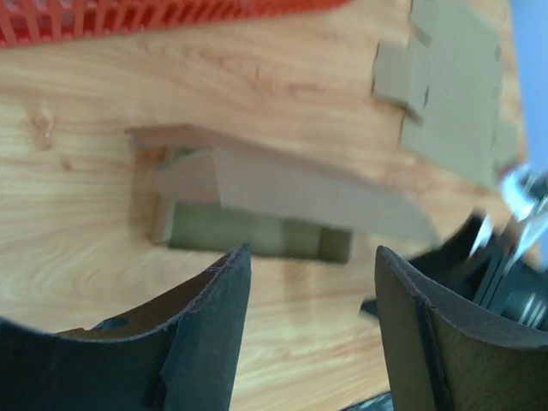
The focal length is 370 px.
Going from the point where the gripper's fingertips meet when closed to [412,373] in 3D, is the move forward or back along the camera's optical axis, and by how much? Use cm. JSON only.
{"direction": "back", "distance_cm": 6.0}

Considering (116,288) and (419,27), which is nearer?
(116,288)

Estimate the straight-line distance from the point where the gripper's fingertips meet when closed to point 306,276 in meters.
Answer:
0.26

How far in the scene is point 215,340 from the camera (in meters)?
0.10

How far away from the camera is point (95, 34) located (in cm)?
31.2

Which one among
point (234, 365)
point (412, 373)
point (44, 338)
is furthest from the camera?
point (234, 365)

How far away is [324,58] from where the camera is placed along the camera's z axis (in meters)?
0.45

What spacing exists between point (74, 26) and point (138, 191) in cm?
13.1

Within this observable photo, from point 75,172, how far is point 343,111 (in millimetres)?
298

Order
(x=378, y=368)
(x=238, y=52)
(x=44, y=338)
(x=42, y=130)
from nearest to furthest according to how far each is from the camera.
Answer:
(x=44, y=338) → (x=42, y=130) → (x=238, y=52) → (x=378, y=368)

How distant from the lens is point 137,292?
320 mm

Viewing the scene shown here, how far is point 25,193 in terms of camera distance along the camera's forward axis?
29.3cm

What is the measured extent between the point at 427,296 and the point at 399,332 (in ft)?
0.06

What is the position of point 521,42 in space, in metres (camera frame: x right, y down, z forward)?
(0.536, -0.356, 0.745)

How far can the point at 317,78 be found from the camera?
44.2cm

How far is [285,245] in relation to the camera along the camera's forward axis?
1.287ft

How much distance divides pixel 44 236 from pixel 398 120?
0.43 m

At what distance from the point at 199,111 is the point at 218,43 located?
0.08m

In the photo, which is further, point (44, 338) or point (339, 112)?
point (339, 112)

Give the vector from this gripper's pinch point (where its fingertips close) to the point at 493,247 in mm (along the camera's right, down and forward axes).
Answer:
(147, 12, 108)

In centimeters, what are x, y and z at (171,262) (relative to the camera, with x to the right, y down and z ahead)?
(-8.8, 5.0, 33.5)

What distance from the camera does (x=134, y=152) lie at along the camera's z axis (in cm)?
33.3

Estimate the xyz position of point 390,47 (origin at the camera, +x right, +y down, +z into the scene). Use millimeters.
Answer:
(165, -225, 510)

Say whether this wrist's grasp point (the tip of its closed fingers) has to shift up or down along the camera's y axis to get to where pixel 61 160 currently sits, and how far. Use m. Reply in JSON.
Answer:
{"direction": "up", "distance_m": 0.054}

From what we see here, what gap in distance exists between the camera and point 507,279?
25.4cm

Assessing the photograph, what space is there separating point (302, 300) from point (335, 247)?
0.07 meters

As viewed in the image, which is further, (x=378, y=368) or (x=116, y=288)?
(x=378, y=368)
